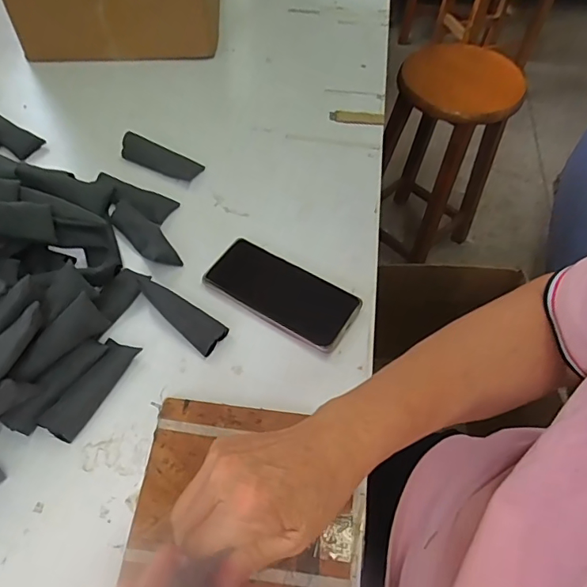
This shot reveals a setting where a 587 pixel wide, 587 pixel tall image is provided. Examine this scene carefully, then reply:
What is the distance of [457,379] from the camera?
0.317m

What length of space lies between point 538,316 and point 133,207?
1.423ft

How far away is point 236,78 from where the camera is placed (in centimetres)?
78.0

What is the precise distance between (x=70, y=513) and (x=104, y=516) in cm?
2.9

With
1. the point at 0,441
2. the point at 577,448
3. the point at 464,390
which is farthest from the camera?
the point at 0,441

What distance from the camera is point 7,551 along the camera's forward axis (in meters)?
0.360

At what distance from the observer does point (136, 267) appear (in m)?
0.550

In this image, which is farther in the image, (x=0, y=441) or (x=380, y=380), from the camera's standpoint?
(x=0, y=441)

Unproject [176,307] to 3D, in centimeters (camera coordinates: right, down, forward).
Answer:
(-12.3, 1.6, 48.6)

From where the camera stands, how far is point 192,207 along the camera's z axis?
1.951ft

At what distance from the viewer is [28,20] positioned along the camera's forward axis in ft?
2.353

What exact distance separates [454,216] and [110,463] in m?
1.399

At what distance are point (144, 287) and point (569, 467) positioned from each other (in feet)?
1.287

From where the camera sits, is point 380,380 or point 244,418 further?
point 244,418

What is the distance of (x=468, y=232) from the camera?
1636mm

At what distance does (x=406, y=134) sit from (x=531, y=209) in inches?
26.85

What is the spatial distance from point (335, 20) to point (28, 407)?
803 millimetres

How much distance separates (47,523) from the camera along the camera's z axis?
0.374m

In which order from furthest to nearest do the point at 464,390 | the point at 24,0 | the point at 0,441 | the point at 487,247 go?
the point at 487,247
the point at 24,0
the point at 0,441
the point at 464,390

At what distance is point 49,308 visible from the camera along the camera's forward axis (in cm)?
42.6

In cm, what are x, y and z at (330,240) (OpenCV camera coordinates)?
(4.0, -5.8, 56.0)

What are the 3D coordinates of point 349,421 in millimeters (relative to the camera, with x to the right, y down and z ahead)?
(32, 76, 276)
